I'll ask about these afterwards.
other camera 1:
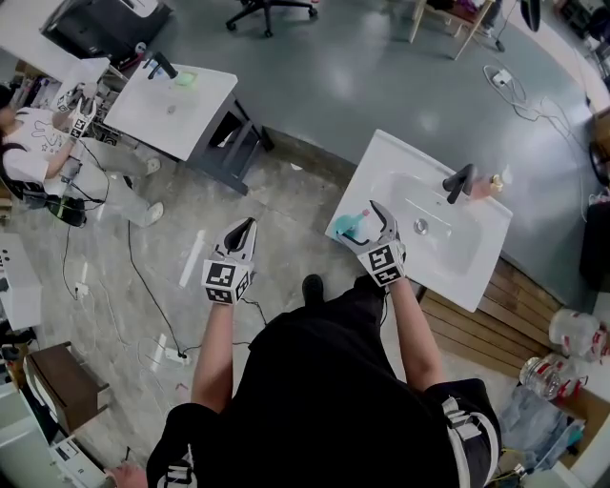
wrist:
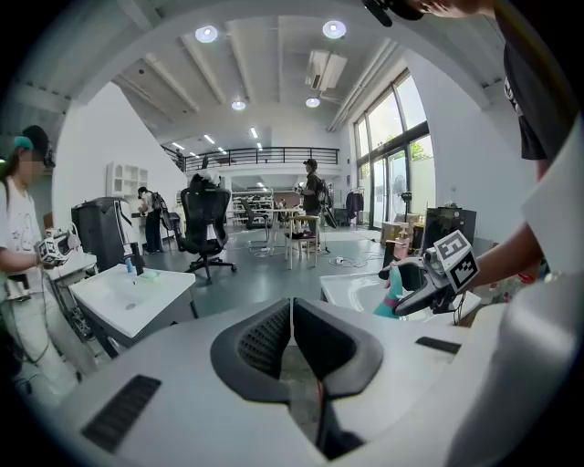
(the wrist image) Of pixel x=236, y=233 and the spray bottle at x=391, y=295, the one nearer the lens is the spray bottle at x=391, y=295.
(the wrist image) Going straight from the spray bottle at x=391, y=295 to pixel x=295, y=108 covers 8.07 m.
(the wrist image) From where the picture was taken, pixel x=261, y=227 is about 2.76 m away.
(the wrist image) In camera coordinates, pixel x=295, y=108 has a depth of 5.42 m.
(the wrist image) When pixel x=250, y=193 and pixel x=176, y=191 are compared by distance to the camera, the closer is pixel x=176, y=191.
